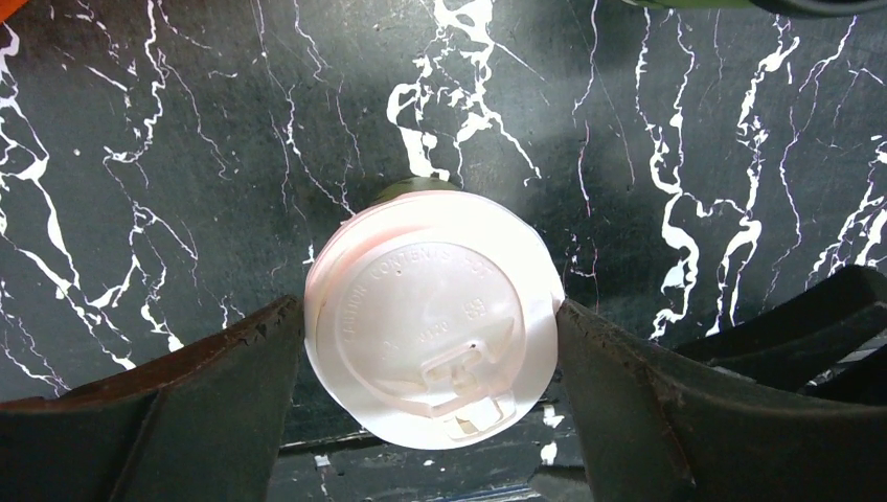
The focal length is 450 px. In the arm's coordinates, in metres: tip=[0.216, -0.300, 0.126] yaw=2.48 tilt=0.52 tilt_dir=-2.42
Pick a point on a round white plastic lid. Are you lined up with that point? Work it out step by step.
Round white plastic lid: at (435, 290)
Where the gripper would land: (428, 309)
Gap right in the image ≈ 0.002 m
Gap up in the image ≈ 0.009 m
Image right, in the arm's axes = (cos(yaw), sin(yaw)) = (cos(2.48), sin(2.48)) = (-0.789, 0.614)
Image up, in the arm's axes = (-sin(yaw), cos(yaw)) = (-0.614, -0.789)
Move = gap right × image right + gap up × image up = 0.002 × (-0.789, 0.614) + 0.009 × (-0.614, -0.789) = (-0.007, -0.006) m
New position = tip + move = (0.216, -0.300) + (-0.007, -0.006) = (0.209, -0.306) m
Distance to move = √((-0.007)² + (-0.006)²) = 0.009 m
Lined up (within 0.02 m)? 0.009 < 0.02, so yes
